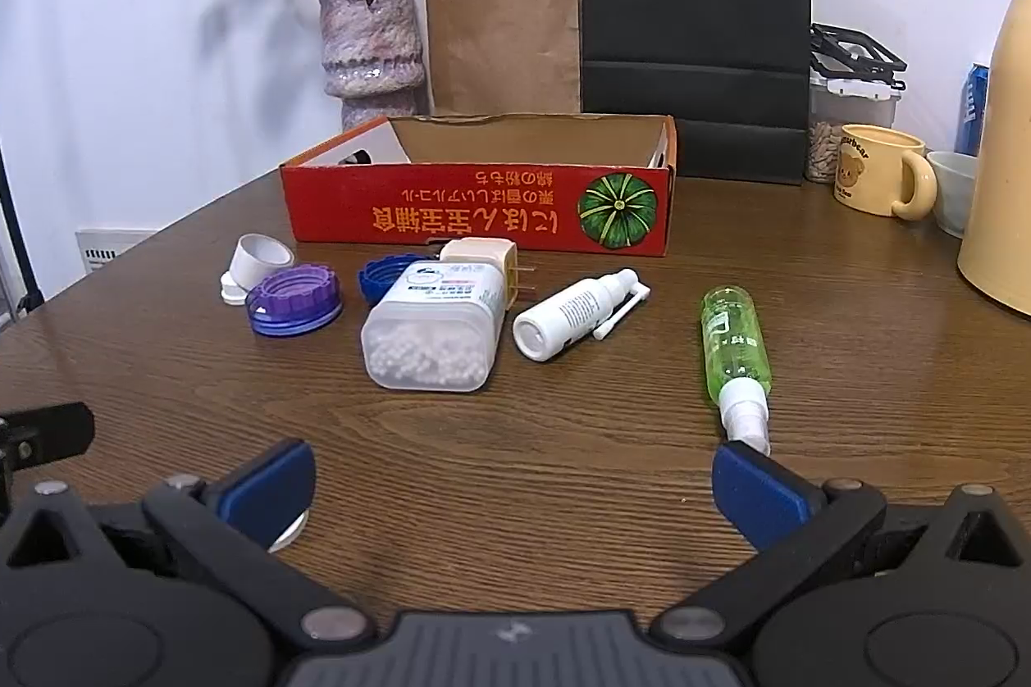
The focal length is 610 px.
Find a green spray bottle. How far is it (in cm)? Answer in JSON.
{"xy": [735, 349], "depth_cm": 27.9}
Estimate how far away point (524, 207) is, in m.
0.457
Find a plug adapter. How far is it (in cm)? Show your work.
Pixel: (498, 252)
Endpoints: (459, 238), (518, 282)
Apparent size = sqrt((518 - 459)**2 + (282 - 238)**2) = 74 px
Real size ~ 4.7 cm
Depth = focal length * real size / apparent size = 610 * 4.7 / 74 = 38.7 cm
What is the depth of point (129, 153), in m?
1.017
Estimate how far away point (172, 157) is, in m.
0.992
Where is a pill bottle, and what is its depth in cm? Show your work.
Pixel: (432, 329)
Endpoints: (367, 316), (503, 322)
Apparent size = sqrt((503 - 367)**2 + (322 - 316)**2) = 136 px
Real size ~ 6.9 cm
Depth = focal length * real size / apparent size = 610 * 6.9 / 136 = 30.9 cm
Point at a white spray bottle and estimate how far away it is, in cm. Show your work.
Pixel: (579, 312)
Endpoints: (566, 288), (592, 335)
Apparent size = sqrt((592 - 566)**2 + (335 - 288)**2) = 54 px
Real size ~ 3.0 cm
Depth = focal length * real size / apparent size = 610 * 3.0 / 54 = 33.9 cm
